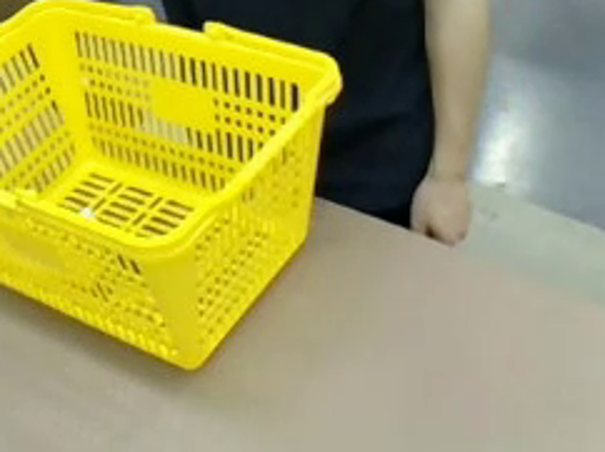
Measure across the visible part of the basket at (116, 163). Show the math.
True size ≈ 27.7 cm
Edge pixels: (35, 299), (163, 25)
Size in the image = √((163 − 35)² + (299 − 25)²) = 302 px
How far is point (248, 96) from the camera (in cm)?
78.2
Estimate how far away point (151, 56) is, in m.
0.821
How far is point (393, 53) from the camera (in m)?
0.893
